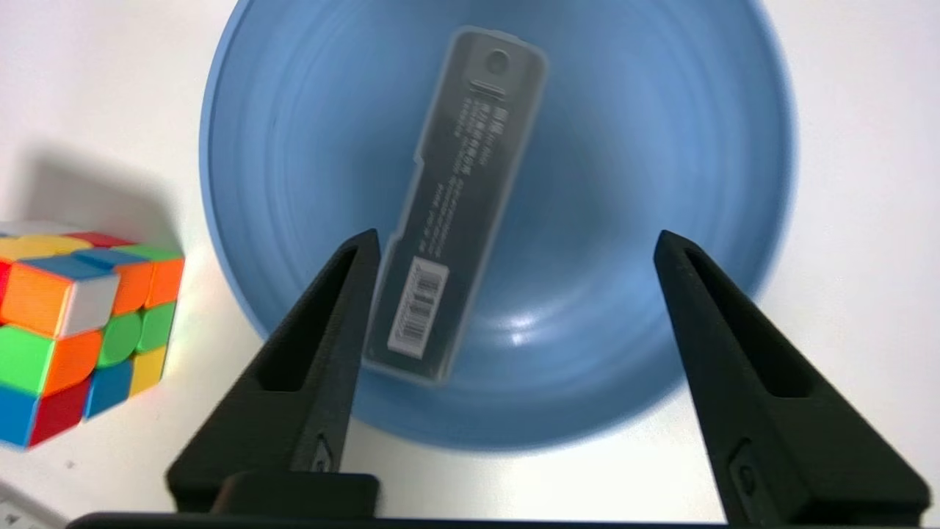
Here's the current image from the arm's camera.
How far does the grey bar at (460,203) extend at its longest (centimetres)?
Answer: 12.7
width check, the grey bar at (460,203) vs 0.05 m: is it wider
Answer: no
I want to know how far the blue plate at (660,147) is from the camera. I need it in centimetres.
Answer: 18.5
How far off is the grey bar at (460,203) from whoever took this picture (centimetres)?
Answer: 17.0
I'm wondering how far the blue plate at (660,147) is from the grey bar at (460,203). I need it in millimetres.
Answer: 82
